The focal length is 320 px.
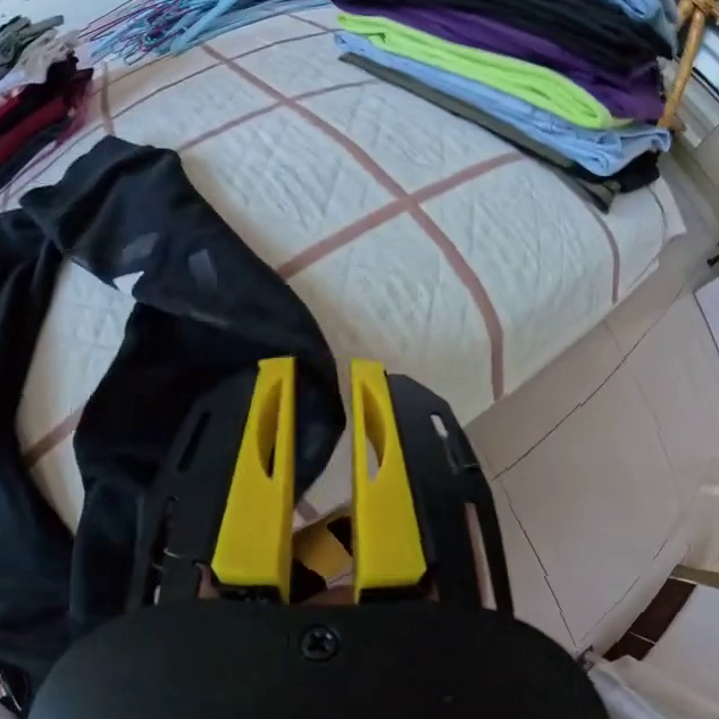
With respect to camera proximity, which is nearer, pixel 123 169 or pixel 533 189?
pixel 123 169

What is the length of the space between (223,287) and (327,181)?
122 mm

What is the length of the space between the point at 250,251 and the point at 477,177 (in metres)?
0.200

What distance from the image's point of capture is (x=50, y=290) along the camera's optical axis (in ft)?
0.619

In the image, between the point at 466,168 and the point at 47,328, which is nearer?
the point at 47,328

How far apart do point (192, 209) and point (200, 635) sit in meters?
0.245

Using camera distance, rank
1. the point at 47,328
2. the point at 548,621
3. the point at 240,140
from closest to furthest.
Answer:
the point at 47,328 < the point at 240,140 < the point at 548,621

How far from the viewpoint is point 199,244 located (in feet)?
0.624

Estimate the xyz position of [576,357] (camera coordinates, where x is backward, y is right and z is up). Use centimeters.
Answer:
(-88.2, 68.1, 2.8)

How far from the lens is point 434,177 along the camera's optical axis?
243 mm

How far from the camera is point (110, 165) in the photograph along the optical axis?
19.6 cm

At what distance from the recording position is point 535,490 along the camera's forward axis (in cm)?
75.6

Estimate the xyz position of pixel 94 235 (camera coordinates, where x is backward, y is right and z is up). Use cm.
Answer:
(-18.5, -19.9, 10.5)

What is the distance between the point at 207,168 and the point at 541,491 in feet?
3.189

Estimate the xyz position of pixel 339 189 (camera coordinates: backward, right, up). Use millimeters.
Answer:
(-232, -13, 133)

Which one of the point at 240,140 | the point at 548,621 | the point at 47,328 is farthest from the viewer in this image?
the point at 548,621

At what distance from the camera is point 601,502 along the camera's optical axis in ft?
2.506

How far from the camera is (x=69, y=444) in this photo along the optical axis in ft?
0.519

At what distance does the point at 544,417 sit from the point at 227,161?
3.012 ft

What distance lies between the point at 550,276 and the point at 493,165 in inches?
4.61

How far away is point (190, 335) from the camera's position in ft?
0.604

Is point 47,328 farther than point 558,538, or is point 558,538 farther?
point 558,538

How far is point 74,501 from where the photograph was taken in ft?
0.484
